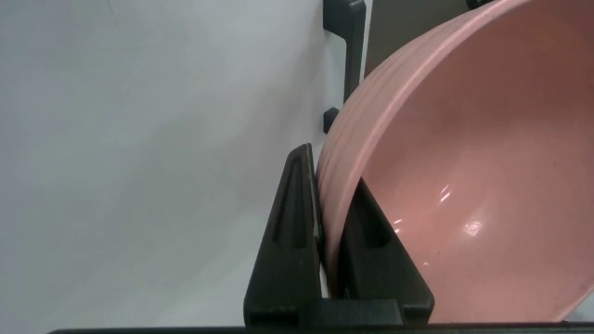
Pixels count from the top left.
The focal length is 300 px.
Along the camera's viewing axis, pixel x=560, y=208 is 142 millimetres out.
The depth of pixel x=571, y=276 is 136 millimetres.
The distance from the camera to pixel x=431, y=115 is 138 millimetres.
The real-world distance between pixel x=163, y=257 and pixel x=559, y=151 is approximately 218 millimetres.
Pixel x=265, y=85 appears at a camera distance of 157 millimetres.
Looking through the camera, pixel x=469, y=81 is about 128 millimetres away.
